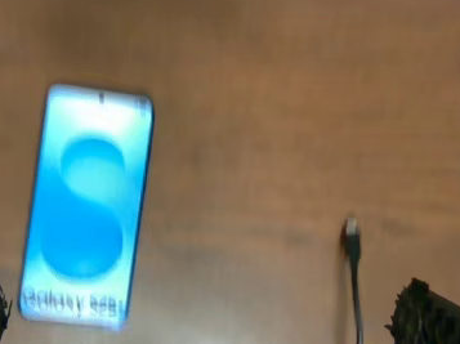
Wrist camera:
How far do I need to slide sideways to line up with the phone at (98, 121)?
2.7 inches left
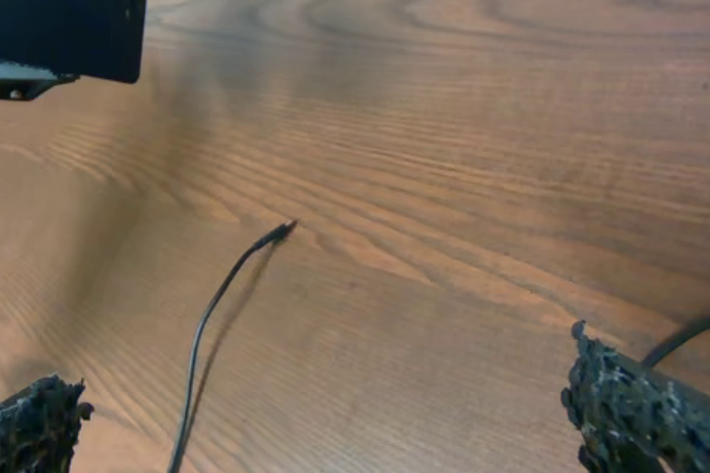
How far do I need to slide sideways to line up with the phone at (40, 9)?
5.7 inches left
